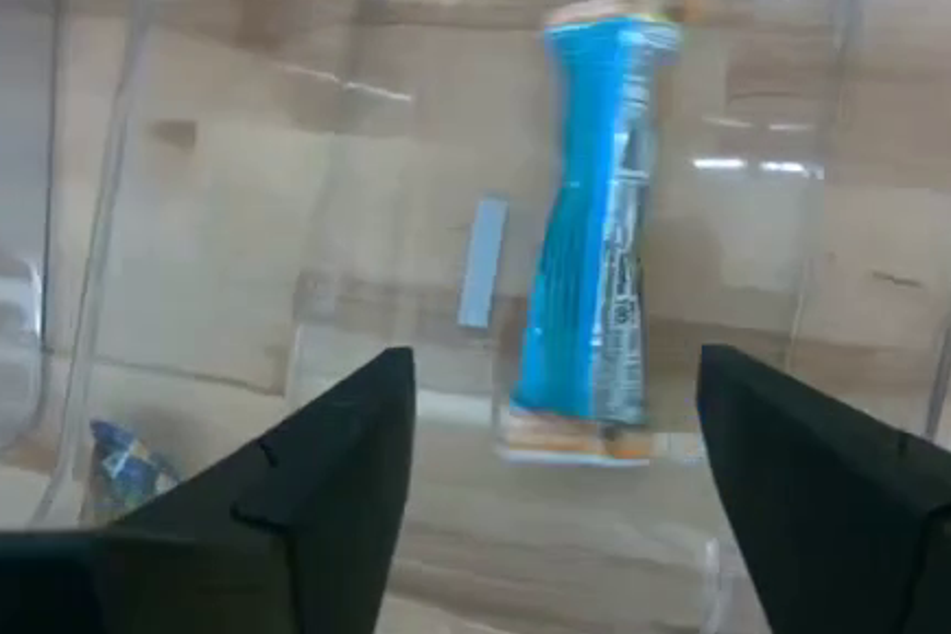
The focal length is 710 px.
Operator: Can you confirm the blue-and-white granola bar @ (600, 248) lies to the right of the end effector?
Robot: yes
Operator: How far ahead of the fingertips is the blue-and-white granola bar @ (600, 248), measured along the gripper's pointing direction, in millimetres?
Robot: around 84 mm
